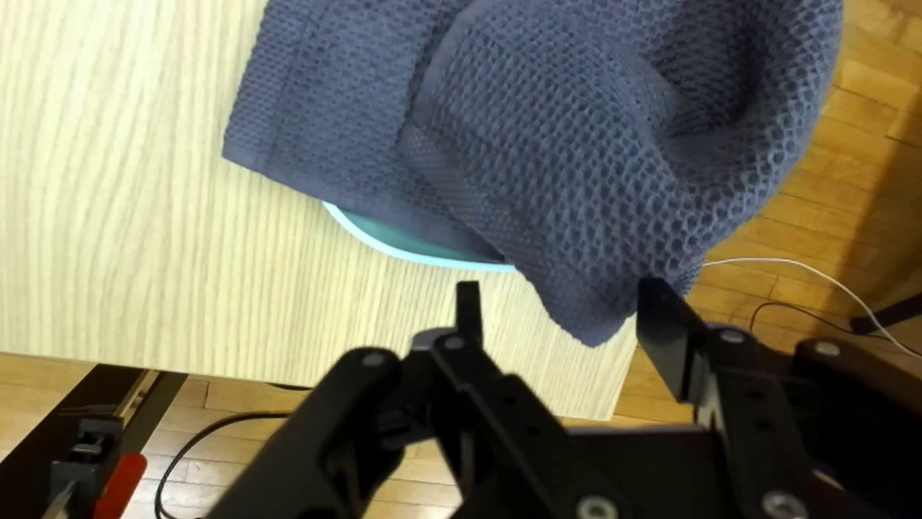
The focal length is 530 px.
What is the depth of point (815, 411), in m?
0.109
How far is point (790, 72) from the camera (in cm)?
17.2
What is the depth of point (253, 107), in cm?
21.7
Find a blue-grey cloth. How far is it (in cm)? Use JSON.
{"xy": [567, 134], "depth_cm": 17.7}
